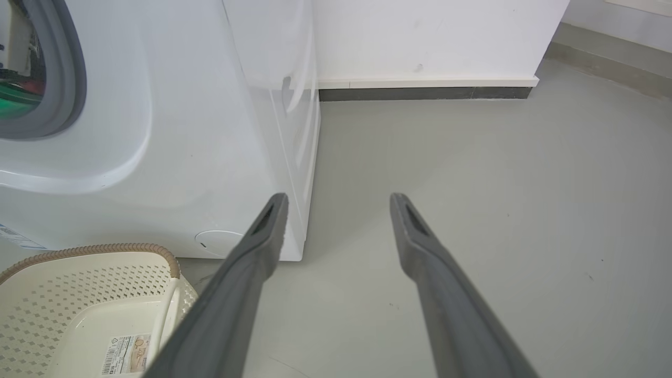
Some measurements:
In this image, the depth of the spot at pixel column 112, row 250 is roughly 0.37 m.
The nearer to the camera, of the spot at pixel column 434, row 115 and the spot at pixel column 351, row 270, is the spot at pixel column 351, row 270.
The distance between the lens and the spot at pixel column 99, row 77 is 0.23 m.
